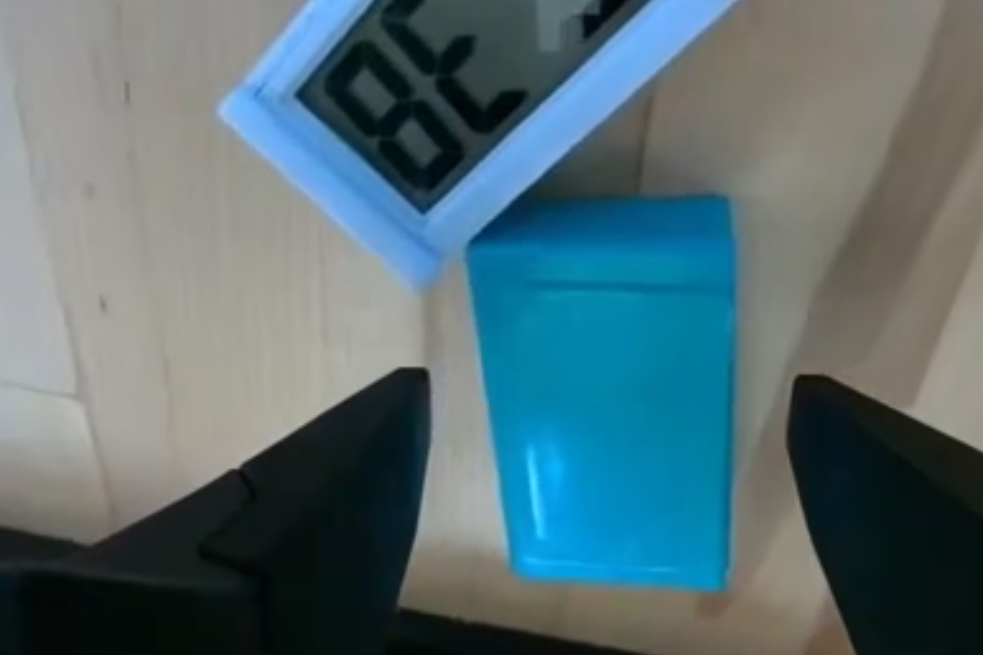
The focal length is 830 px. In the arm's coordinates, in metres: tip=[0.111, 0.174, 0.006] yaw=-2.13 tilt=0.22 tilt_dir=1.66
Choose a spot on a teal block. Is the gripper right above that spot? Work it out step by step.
Teal block: at (615, 388)
Going straight down, the gripper lands at: (606, 406)
Offset right in the image ≈ 0.001 m
Offset up in the image ≈ 0.004 m
Image right, in the arm's axes = (cos(yaw), sin(yaw)) = (cos(-2.13), sin(-2.13)) = (-0.531, -0.848)
Image up, in the arm's axes = (-sin(yaw), cos(yaw)) = (0.848, -0.531)
Move = offset right × image right + offset up × image up = 0.001 × (-0.531, -0.848) + 0.004 × (0.848, -0.531) = (0.003, -0.003) m
New position = tip + move = (0.111, 0.174) + (0.003, -0.003) = (0.114, 0.171) m
Distance to move = √(0.003² + (-0.003)²) = 0.004 m
Lined up (within 0.02 m)? 0.004 < 0.02, so yes
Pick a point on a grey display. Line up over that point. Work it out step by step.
Grey display: at (502, 19)
Going straight down, the gripper lands at: (606, 406)
Offset right in the image ≈ -0.014 m
Offset up in the image ≈ 0.049 m
Image right, in the arm's axes = (cos(yaw), sin(yaw)) = (cos(-2.13), sin(-2.13)) = (-0.531, -0.848)
Image up, in the arm's axes = (-sin(yaw), cos(yaw)) = (0.848, -0.531)
Move = offset right × image right + offset up × image up = -0.014 × (-0.531, -0.848) + 0.049 × (0.848, -0.531) = (0.049, -0.014) m
New position = tip + move = (0.111, 0.174) + (0.049, -0.014) = (0.160, 0.160) m
Distance to move = √(0.049² + (-0.014)²) = 0.051 m
Lined up before moving (within 0.02 m)? 0.051 ≥ 0.02, so no
